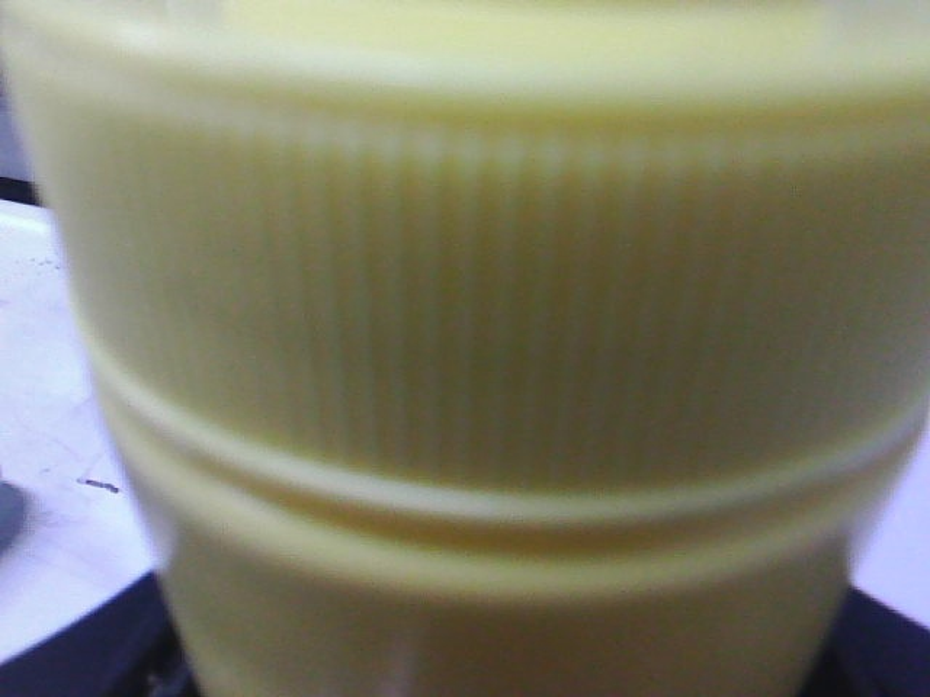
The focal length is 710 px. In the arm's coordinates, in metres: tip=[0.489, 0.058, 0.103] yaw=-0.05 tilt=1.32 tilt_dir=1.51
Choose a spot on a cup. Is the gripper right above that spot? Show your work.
Cup: at (504, 330)
Where the gripper would land: (478, 527)
Offset right in the image: about 0.001 m
Offset up in the image: about -0.021 m, after correcting for the viewing angle (in raw pixels, the point is above the landing spot)
Image right, in the arm's axes = (cos(yaw), sin(yaw)) = (cos(-0.05), sin(-0.05)) = (0.999, -0.050)
Image up, in the arm's axes = (-sin(yaw), cos(yaw)) = (0.050, 0.999)
Move = offset right * image right + offset up * image up = 0.001 * (0.999, -0.050) + (-0.021) * (0.050, 0.999) = (0.000, -0.021) m
Target = tip + move = (0.489, 0.058) + (0.000, -0.021) = (0.489, 0.037) m
Distance to move = sqrt(0.000^2 + (-0.021)^2) = 0.021 m
Lined up (within 0.02 m)? 0.021 >= 0.02, so no
